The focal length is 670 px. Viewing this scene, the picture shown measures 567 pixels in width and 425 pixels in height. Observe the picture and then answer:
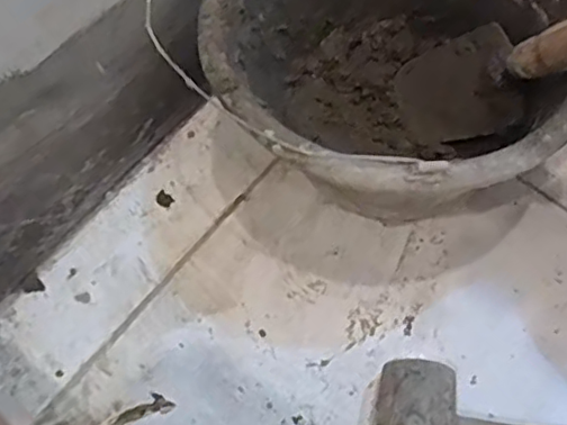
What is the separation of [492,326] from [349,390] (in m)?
0.132

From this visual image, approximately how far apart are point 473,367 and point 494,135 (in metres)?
0.196

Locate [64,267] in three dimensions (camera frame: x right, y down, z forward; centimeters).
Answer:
(-19.2, 4.7, 62.1)

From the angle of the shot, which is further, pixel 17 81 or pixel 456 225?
pixel 456 225

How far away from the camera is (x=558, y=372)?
54.6 centimetres

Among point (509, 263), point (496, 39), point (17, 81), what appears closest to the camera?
point (17, 81)

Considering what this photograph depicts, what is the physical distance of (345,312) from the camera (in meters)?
0.580

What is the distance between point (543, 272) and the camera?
0.576 m

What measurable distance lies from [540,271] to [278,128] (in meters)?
0.290

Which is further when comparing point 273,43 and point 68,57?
point 273,43

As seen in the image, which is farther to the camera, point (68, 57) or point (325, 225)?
point (325, 225)

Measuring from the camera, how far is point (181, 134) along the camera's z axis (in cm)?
65.3

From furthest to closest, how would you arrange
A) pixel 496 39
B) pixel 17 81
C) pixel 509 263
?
pixel 509 263 > pixel 496 39 > pixel 17 81

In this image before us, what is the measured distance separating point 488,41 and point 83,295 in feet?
1.350

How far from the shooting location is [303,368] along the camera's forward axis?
0.569 metres

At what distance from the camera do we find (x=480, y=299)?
1.868 feet

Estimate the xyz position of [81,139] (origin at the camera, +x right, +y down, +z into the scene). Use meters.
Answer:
(-0.158, -0.058, 0.546)

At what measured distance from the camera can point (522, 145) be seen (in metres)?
0.411

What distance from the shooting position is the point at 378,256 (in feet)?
1.940

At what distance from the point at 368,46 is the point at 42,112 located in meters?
0.314

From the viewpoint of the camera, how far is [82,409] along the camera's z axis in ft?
1.897

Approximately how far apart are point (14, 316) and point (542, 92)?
1.579 feet

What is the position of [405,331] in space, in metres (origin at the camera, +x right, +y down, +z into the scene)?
(0.105, 0.101, 0.568)
